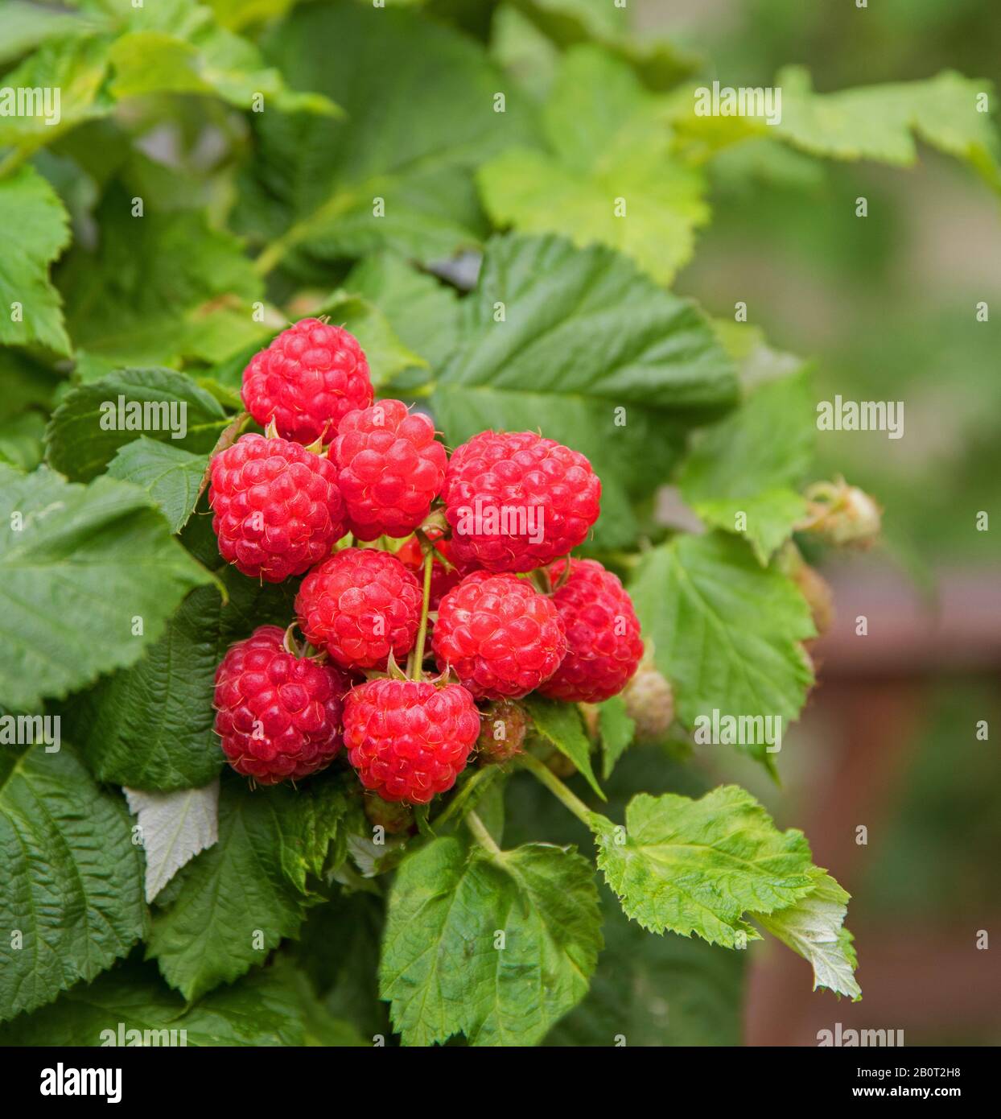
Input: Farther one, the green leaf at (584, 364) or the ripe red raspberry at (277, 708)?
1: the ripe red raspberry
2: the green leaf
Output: 2
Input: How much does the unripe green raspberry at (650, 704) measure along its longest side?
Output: 1.3 cm.
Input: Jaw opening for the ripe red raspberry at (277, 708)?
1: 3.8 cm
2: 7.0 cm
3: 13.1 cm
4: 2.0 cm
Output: 4
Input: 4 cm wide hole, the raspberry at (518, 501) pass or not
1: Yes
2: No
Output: 1
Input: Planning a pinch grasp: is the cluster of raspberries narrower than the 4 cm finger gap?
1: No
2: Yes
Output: 1
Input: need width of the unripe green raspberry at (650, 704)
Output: 0.8 cm.
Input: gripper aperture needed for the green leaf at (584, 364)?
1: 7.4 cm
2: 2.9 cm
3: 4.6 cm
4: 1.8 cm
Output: 3
